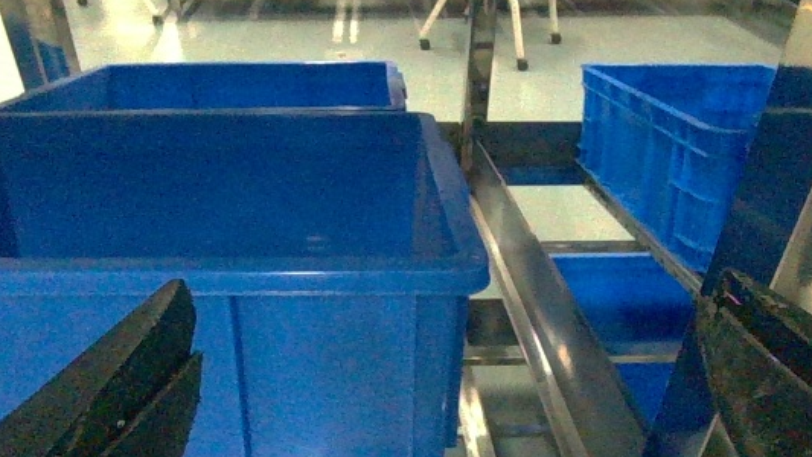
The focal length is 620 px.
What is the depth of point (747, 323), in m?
0.09
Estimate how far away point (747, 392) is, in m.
0.09
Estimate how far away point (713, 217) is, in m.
0.62
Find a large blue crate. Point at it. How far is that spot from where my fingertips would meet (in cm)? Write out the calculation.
Where the fingertips would meet: at (453, 303), depth ≈ 10.0 cm
Large blue crate: at (363, 84), depth ≈ 97.7 cm
Forward = object depth - fingertip depth = 97.7 - 10.0 = 87.7 cm
Right of the fingertips ≈ -6.6 cm
Down from the fingertips ≈ -14.9 cm
Straight-line distance = √(forward² + right² + down²) = √(87.7² + (-6.6)² + (-14.9)²) = 89.2 cm
